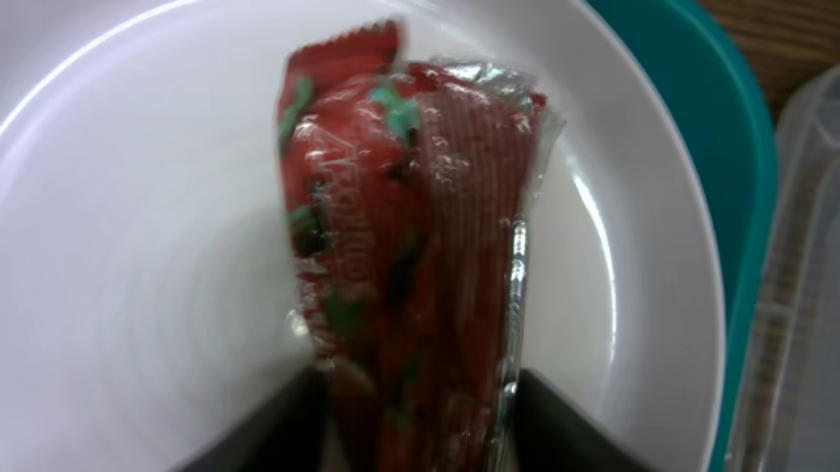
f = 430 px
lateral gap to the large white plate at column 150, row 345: 0.06m left
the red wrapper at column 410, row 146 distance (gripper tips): 0.05m
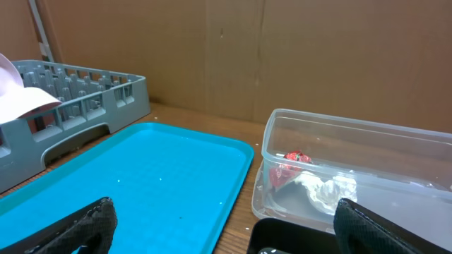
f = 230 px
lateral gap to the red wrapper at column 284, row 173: 0.08m right
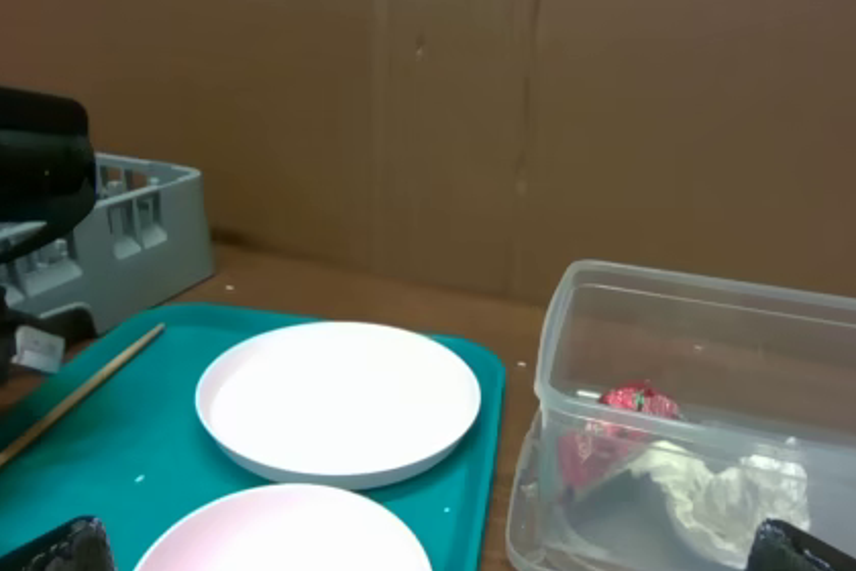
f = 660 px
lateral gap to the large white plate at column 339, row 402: 0.06m left
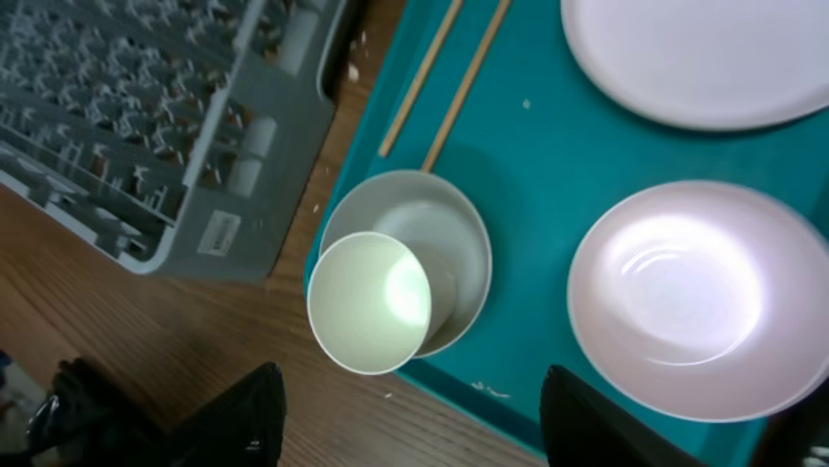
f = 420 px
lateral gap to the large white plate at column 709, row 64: 0.18m right
